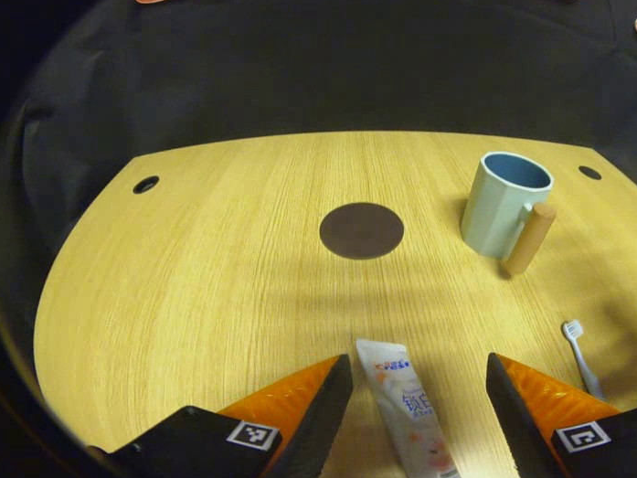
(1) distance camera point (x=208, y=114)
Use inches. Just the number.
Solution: 18.9
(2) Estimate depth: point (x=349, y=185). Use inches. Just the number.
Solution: 15.0
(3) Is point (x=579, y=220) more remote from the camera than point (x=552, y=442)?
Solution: yes
